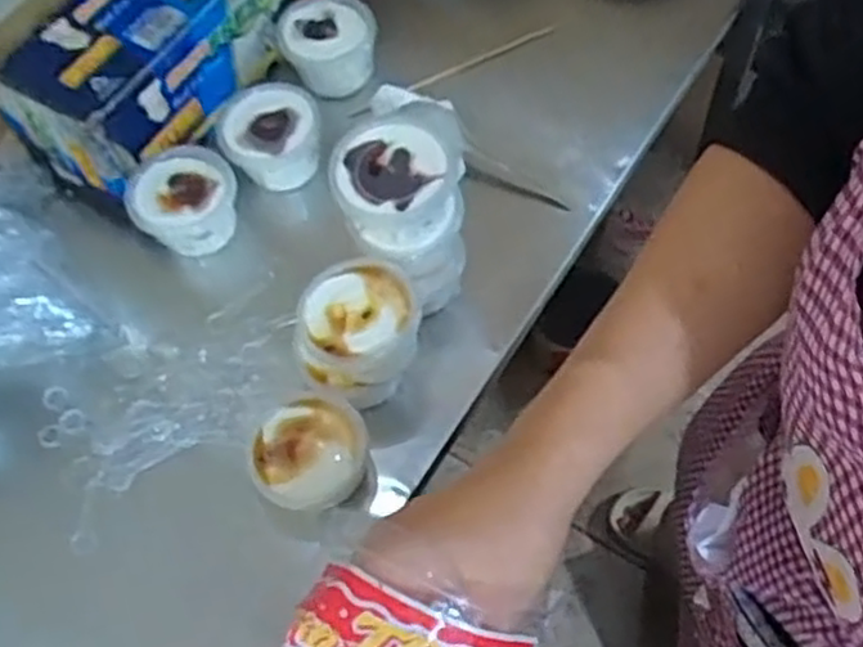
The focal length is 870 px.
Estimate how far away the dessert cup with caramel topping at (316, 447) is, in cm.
56.4
